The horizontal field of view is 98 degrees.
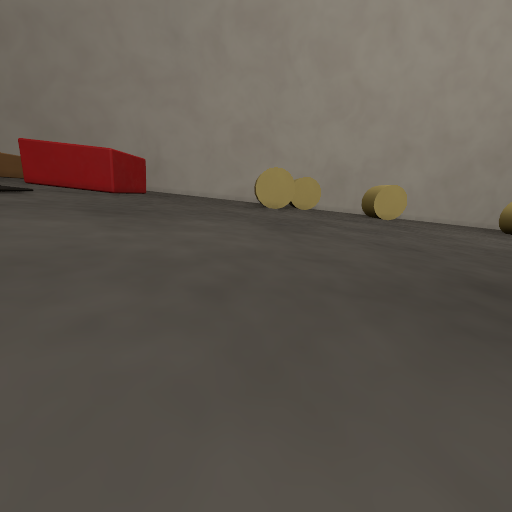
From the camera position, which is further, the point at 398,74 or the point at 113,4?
the point at 398,74

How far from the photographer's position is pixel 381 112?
204.1cm

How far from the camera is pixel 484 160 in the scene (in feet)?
7.283

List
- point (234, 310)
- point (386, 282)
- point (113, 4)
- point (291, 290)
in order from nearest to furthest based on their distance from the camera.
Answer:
point (234, 310) < point (291, 290) < point (386, 282) < point (113, 4)

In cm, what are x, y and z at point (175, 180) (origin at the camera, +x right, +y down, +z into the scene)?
(-75.6, -70.9, 208.5)

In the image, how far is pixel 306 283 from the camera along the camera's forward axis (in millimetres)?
210

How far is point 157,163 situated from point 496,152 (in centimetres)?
330.1

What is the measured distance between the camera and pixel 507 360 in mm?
127

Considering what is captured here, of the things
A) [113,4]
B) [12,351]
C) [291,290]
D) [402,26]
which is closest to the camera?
[12,351]

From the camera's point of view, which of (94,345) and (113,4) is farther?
(113,4)

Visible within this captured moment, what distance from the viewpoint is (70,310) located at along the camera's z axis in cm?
12.7

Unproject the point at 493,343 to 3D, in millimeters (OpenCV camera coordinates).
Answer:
(153, 56, 143)

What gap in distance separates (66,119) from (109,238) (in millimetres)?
2437

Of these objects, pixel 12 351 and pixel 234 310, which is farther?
pixel 234 310

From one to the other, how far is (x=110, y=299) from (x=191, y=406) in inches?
3.89

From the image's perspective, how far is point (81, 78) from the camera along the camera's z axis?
1827 millimetres

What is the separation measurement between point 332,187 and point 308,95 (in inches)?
32.71

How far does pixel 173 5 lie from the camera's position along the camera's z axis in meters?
1.739

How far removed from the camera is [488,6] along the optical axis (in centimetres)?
187.3

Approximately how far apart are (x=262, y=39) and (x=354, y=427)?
2550 mm

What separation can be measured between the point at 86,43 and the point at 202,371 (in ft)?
9.035

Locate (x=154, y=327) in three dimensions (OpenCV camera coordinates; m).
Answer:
(-0.055, 0.039, 0.121)

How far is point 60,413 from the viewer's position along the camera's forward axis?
72 mm
